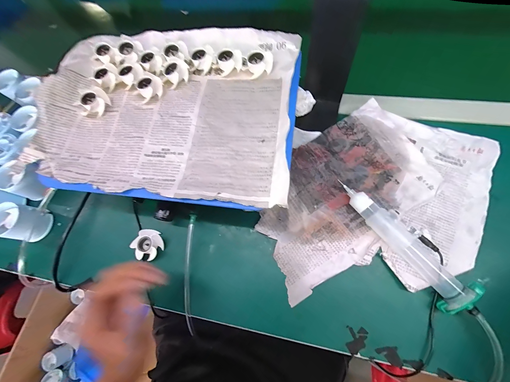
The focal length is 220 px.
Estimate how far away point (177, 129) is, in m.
0.283
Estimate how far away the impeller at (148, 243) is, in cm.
32.9
